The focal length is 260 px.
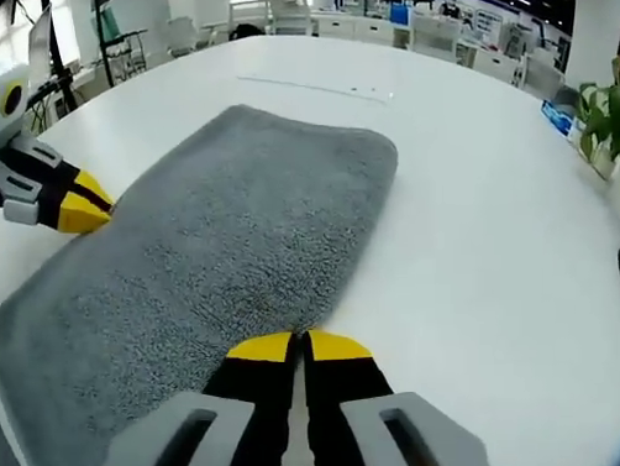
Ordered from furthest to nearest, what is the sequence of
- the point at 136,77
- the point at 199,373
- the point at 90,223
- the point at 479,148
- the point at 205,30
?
the point at 205,30 → the point at 136,77 → the point at 479,148 → the point at 90,223 → the point at 199,373

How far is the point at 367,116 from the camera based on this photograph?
0.971ft

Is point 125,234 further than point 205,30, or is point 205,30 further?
point 205,30

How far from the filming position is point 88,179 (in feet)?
0.528

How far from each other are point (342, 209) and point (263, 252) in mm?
57

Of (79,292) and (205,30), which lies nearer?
(79,292)

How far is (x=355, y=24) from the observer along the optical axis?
193.2cm

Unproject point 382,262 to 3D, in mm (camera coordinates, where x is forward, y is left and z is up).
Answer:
(160, -45, -19)

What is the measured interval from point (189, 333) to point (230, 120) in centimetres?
21.0

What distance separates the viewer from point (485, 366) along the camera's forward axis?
4.40 inches

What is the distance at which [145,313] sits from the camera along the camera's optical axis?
12.0cm

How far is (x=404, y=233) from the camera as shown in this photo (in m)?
0.176

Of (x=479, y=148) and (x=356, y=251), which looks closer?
(x=356, y=251)

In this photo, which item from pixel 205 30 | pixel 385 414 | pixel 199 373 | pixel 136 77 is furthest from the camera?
pixel 205 30

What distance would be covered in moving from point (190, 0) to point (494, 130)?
14.494 feet

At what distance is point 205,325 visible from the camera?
0.393 feet

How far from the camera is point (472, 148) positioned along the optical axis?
0.260m

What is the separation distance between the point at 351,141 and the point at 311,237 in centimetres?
10.2

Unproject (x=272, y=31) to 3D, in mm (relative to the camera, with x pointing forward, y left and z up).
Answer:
(2160, 365, 2134)

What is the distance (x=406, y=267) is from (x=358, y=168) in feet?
0.262

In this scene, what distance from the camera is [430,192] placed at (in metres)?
0.205

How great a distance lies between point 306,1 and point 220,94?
267.0 centimetres

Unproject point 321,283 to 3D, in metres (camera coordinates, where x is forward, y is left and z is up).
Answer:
(0.137, -0.006, -0.027)
